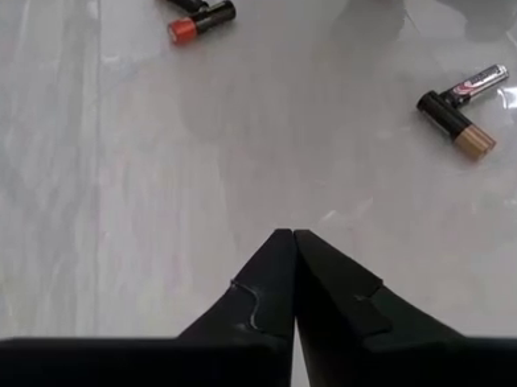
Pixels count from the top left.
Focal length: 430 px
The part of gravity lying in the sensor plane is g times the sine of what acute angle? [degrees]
31°.
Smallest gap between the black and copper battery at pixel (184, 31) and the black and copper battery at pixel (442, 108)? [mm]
137 mm.
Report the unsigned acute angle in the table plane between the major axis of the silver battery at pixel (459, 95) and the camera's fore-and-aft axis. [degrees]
53°.
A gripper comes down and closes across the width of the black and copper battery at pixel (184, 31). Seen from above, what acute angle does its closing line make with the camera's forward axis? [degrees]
38°.
